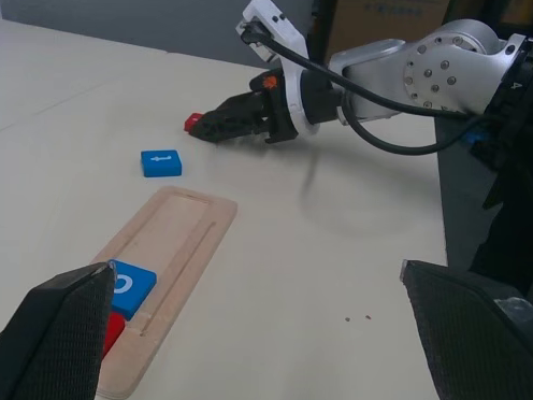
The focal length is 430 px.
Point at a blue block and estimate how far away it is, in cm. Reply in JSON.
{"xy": [162, 162], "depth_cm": 34.5}
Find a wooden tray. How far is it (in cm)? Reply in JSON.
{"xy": [172, 238], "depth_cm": 27.5}
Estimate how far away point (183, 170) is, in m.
0.356
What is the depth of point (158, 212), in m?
0.298
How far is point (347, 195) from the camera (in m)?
0.346
